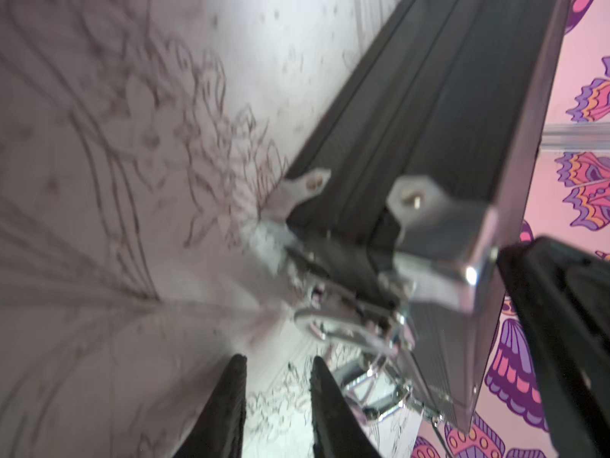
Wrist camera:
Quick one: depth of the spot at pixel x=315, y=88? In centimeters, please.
10 cm

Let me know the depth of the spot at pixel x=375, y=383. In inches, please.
9 in

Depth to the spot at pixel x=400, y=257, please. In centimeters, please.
6 cm

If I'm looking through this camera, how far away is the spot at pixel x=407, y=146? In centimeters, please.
8 cm

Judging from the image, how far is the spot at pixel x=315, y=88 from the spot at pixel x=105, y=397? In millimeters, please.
112 mm

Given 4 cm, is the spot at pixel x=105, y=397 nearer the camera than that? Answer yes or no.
no

